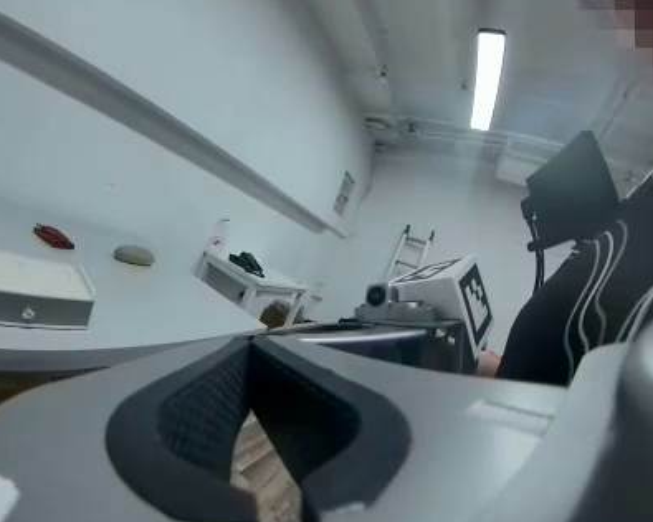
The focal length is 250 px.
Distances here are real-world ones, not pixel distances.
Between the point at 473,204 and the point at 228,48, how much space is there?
3.724 metres

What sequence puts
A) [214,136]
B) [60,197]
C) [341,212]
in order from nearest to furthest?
[60,197] < [214,136] < [341,212]

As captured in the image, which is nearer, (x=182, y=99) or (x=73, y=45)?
(x=73, y=45)

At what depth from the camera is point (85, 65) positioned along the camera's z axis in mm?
530

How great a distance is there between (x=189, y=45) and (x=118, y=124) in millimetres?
605

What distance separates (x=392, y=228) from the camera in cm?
391.6

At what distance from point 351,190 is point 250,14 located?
8.671ft

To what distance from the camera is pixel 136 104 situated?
2.957 ft

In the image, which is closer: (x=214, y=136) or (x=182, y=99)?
(x=182, y=99)

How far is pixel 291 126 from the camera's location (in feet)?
6.338

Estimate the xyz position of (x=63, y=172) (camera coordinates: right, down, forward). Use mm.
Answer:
(-1237, -395, 718)

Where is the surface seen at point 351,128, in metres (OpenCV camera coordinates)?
(0.380, -1.668, 2.962)

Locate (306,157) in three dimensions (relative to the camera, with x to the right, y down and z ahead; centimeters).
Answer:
(-16.2, -99.8, 229.4)

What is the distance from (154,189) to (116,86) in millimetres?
640

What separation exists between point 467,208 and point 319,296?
2.569 meters

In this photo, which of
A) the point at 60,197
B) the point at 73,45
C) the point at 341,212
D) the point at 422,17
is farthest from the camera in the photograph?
the point at 341,212

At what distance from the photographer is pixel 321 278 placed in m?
3.985

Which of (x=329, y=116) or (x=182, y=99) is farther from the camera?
(x=329, y=116)

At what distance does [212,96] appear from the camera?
3.847ft

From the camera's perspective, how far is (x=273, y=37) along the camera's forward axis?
1.384 meters

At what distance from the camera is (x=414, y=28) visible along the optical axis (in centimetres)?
180.5

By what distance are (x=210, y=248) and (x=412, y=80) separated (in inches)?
113.21

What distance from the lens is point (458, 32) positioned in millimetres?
1685
